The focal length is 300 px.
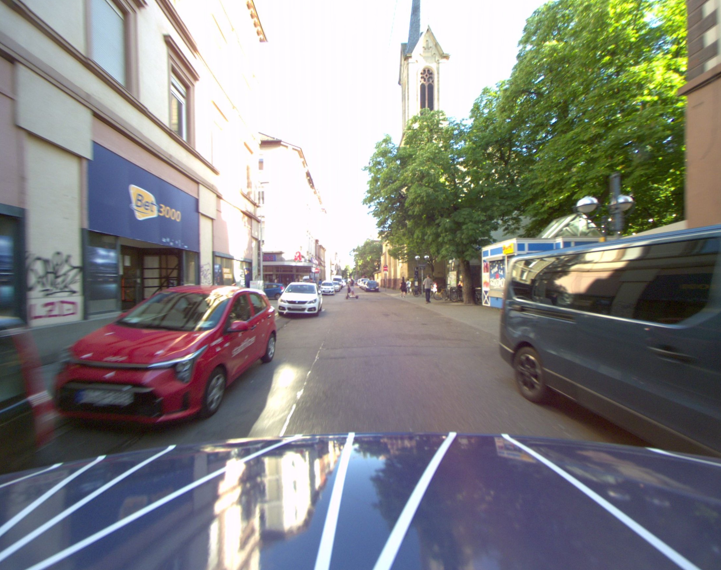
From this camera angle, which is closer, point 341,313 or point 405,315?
point 405,315

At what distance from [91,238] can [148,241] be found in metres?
1.73

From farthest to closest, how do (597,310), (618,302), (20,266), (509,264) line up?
(509,264) → (20,266) → (618,302) → (597,310)

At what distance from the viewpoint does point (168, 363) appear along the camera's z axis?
3.14m

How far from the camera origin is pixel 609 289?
347 centimetres

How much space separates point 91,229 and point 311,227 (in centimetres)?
3554

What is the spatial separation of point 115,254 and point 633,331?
928 centimetres

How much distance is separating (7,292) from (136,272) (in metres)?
7.36

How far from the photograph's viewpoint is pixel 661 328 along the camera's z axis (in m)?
3.34

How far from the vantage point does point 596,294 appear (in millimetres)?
3051

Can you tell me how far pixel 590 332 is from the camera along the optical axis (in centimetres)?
288

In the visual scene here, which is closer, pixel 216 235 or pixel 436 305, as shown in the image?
pixel 216 235

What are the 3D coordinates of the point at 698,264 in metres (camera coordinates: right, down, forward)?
(2.28, -0.14, 2.08)

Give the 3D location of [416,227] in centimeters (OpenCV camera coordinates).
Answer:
(339, -351, 1825)

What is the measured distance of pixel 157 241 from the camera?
8075 millimetres

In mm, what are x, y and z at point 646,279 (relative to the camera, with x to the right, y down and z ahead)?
(3911, -76, 4220)

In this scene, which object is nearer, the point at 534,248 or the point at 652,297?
the point at 652,297

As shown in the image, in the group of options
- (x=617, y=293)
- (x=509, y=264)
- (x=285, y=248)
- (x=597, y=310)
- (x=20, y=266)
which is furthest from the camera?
(x=285, y=248)

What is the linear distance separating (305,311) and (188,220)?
5.39 metres

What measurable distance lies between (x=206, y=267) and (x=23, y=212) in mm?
6234

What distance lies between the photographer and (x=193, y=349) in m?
3.46

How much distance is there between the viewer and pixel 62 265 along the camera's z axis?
5.39 metres

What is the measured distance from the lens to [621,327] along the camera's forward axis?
10.9ft
